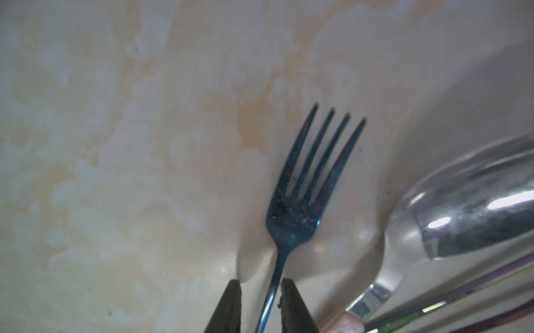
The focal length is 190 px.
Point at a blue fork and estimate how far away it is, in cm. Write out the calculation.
Location: (294, 219)
Endpoints: (269, 206), (317, 228)
Size in pixels = sqrt((317 - 269)^2 + (228 - 206)^2) = 53 px
Physical size ≈ 2.4 cm
Distance from the camera = focal length * physical size / size in pixels = 190 * 2.4 / 53 = 8.6 cm
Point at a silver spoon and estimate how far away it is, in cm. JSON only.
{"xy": [462, 207], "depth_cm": 6.9}
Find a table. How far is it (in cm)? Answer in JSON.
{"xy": [115, 144], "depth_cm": 8.3}
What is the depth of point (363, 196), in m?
0.08
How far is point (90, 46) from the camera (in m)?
0.07
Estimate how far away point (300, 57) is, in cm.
6.7
